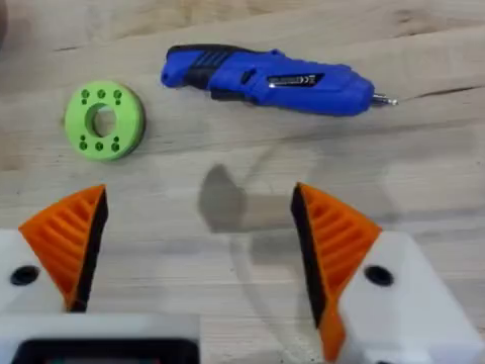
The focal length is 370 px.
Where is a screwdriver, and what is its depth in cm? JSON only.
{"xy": [265, 79], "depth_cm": 34.4}
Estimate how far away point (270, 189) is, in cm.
38.6
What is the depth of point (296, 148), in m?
0.380
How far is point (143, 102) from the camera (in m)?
0.414
